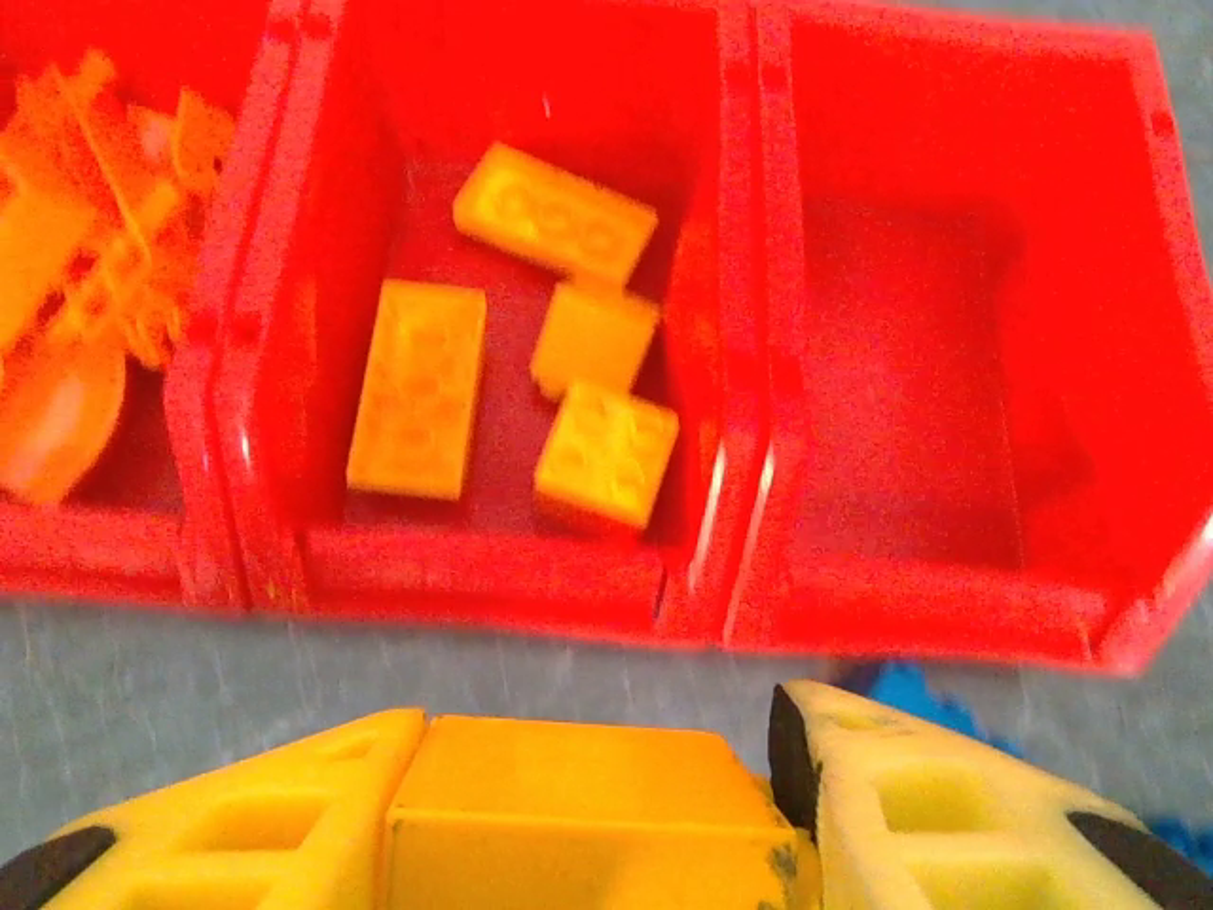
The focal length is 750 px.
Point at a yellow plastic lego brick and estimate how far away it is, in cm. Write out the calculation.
Pixel: (596, 336)
Edge pixels: (542, 329), (640, 362)
Size in pixels = sqrt((640 - 542)^2 + (362 - 329)^2) = 103 px
Physical size: about 3.2 cm
Distance = focal length * physical size / size in pixels = 750 * 3.2 / 103 = 23.3 cm
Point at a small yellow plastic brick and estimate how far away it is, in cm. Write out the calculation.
Pixel: (520, 203)
Edge pixels: (467, 182), (640, 255)
Size in pixels = sqrt((640 - 467)^2 + (255 - 182)^2) = 188 px
Physical size: about 6.5 cm
Distance = focal length * physical size / size in pixels = 750 * 6.5 / 188 = 25.9 cm
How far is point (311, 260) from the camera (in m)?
0.185
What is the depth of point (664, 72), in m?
0.227
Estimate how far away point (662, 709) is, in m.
0.221
